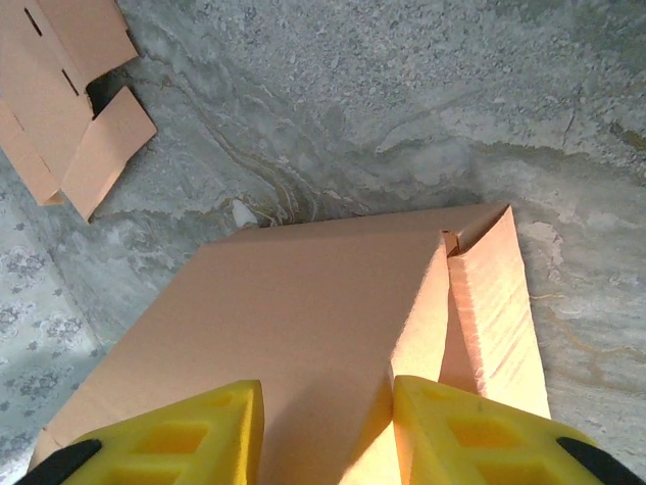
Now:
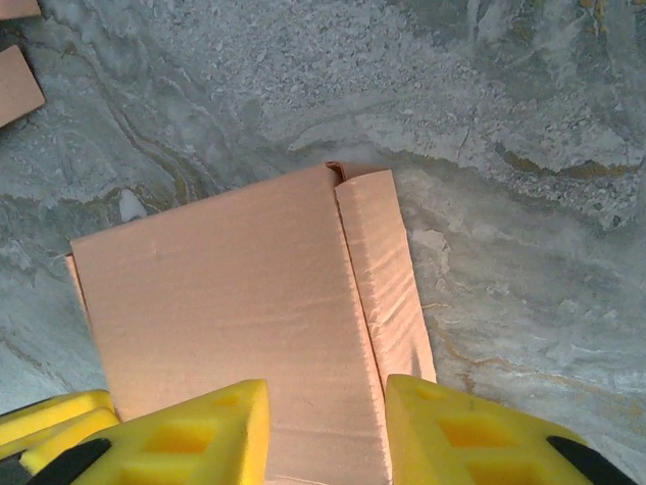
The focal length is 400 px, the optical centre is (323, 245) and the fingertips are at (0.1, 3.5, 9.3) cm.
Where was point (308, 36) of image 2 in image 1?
[379, 34]
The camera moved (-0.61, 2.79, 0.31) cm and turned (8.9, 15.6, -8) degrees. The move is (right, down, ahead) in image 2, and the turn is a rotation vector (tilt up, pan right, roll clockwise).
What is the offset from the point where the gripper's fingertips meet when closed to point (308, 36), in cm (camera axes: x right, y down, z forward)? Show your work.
Match in image 1: (379, 34)
Lens distortion: small
Without the rotation = (379, 34) rotated by (-8.9, -15.6, 8) degrees = (292, 111)
Shift in y = 111 - 36 = 75 px
Pixels from centre = 111 - 245 = -134 px
Depth = (focal length * move down - pixels from centre * move ahead) / shift = (400 * 2.79 - (-134) * 0.31) / 75 = (1116 - (-41.54)) / 75 = 1157.54 / 75 = 15.4 cm
Right of the camera = (x - centre x) * depth / focal length = (308 - 323) * 15.4 / 400 = -0.6 cm
Down from the camera = (y - centre y) * depth / focal length = (36 - 245) * 15.4 / 400 = -8.0 cm
Offset = (right, down, depth) - fingertips = (-0.6, -8.0, 15.4) - (0.1, 3.5, 9.3) = (-0.7, -11.5, 6.1) cm
Between the fingers? no
